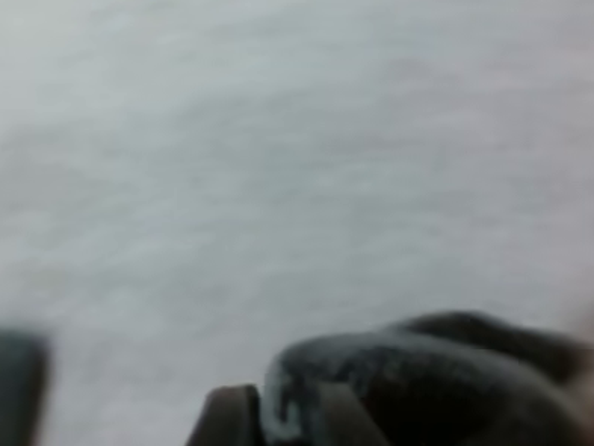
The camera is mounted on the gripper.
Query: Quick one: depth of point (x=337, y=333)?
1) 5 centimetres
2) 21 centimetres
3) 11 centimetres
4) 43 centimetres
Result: 4
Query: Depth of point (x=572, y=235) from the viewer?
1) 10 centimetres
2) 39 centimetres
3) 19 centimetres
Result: 2
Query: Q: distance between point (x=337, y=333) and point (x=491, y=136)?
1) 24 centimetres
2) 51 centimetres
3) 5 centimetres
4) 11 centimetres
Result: 4
